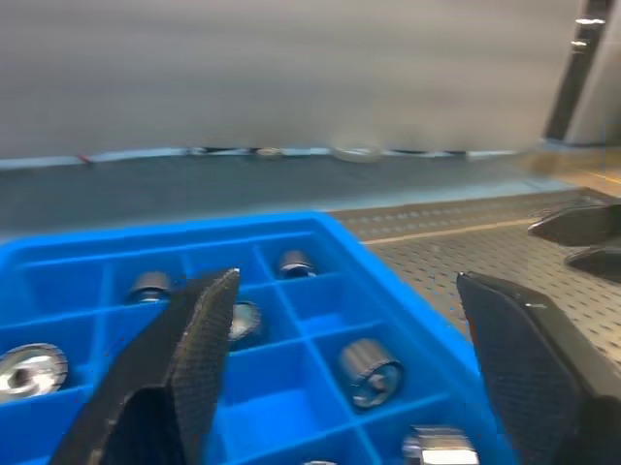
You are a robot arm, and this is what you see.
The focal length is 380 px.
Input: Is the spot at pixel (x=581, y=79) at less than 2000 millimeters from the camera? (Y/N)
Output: Y
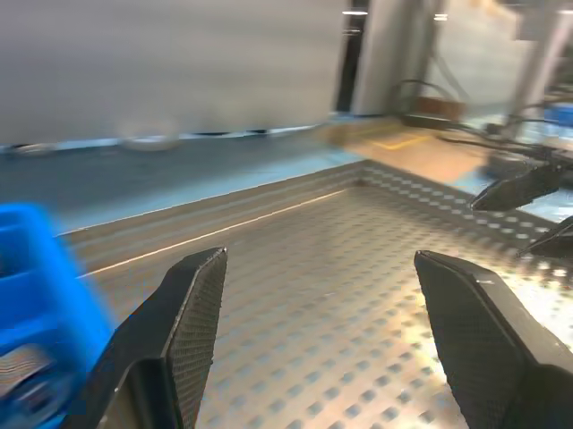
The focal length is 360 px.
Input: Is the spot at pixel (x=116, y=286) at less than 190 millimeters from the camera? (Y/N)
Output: N
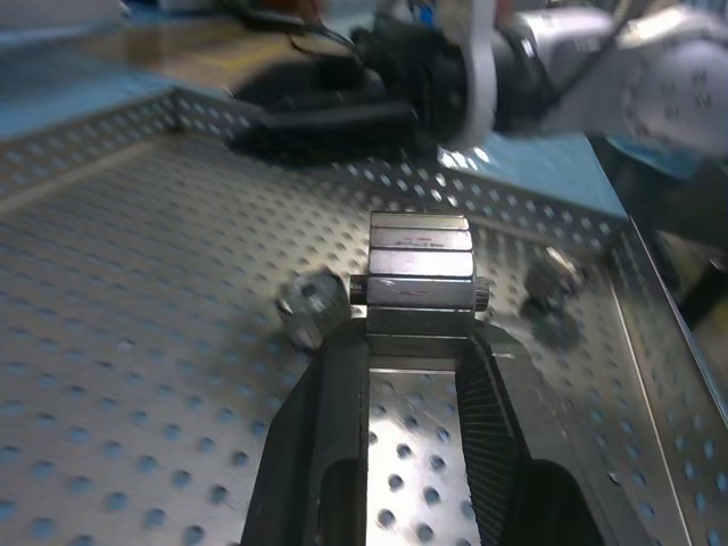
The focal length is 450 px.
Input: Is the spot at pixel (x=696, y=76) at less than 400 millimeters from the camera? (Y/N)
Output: Y
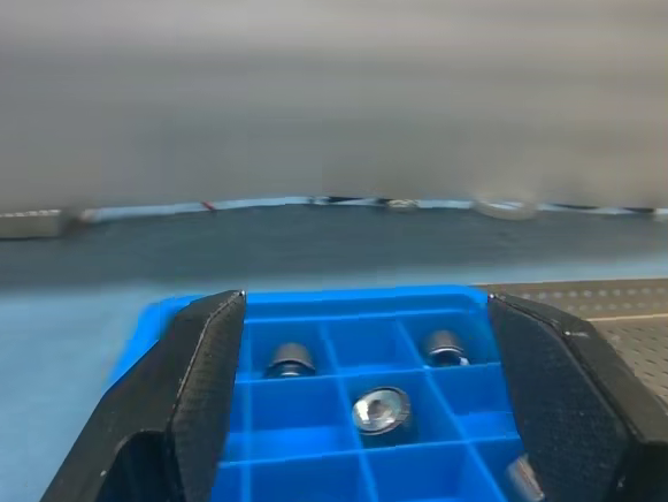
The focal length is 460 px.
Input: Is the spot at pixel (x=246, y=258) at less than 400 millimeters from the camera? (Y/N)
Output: N
